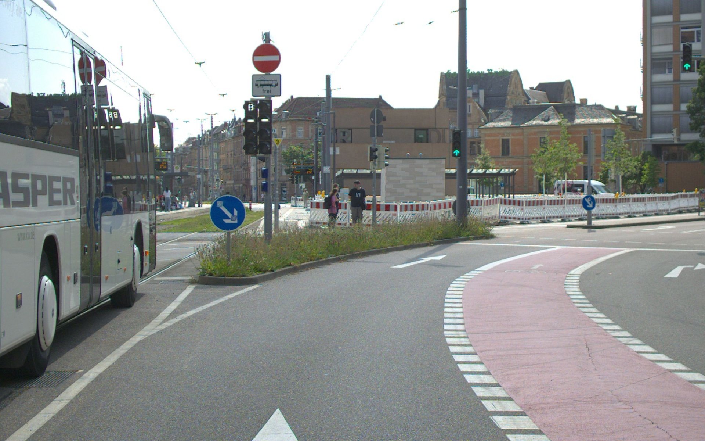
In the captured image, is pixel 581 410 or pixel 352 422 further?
pixel 581 410

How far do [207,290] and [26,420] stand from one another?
413 inches

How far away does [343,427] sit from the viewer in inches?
328

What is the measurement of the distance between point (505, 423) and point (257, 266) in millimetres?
12823

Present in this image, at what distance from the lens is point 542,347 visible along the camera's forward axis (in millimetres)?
13104

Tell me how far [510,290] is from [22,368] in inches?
453

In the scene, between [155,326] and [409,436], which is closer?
[409,436]

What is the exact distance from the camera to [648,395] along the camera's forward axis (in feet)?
32.6

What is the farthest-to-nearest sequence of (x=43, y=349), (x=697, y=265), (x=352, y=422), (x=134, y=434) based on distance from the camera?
(x=697, y=265) > (x=43, y=349) > (x=352, y=422) > (x=134, y=434)

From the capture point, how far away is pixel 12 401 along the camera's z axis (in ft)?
30.0

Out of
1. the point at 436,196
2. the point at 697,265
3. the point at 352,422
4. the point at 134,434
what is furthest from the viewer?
the point at 436,196

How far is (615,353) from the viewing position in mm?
12675

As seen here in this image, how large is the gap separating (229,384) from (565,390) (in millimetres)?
2717

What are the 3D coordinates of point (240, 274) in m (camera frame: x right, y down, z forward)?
(-1.78, 0.95, 20.49)

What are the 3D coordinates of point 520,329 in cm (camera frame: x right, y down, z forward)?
(200, 133, 1479)

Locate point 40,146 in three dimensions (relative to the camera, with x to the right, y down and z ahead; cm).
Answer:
(-233, -52, 947)

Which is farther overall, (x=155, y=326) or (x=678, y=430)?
(x=155, y=326)

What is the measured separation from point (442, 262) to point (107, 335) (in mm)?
14431

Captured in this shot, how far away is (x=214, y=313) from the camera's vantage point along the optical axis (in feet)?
52.8

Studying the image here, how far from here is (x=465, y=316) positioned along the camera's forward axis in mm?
16110

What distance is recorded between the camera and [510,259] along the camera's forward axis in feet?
92.9

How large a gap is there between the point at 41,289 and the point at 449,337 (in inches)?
225

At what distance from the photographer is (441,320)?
614 inches
